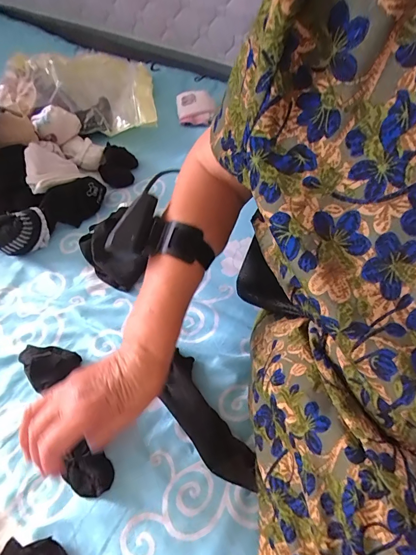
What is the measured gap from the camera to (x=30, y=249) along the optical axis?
0.515m

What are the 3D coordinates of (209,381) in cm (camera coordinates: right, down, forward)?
(0.2, 11.9, 41.1)

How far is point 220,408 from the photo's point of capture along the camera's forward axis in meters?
0.395

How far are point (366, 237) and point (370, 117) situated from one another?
6.2 cm

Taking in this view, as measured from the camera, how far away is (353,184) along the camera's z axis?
0.198m

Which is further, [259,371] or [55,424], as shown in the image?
[259,371]

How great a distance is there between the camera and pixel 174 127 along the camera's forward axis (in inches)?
26.82

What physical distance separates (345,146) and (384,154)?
2.1cm

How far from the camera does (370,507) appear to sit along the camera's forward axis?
23.9cm

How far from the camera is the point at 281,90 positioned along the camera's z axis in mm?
199

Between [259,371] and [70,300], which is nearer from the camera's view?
[259,371]

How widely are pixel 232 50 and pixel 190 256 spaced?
0.487m

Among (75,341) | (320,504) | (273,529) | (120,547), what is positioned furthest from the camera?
(75,341)

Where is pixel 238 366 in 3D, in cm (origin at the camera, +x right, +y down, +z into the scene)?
(3.6, 10.5, 41.9)

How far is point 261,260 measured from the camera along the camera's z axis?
1.436ft

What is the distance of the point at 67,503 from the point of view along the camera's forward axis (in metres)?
0.341

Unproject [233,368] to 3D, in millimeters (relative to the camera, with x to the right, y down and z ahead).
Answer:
(29, 107, 416)

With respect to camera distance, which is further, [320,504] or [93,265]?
[93,265]

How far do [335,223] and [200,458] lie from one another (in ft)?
0.920

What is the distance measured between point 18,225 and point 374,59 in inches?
18.05

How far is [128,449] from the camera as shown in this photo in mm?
370

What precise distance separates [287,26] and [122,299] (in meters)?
0.367

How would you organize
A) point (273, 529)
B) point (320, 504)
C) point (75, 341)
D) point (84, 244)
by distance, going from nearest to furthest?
point (320, 504) < point (273, 529) < point (75, 341) < point (84, 244)
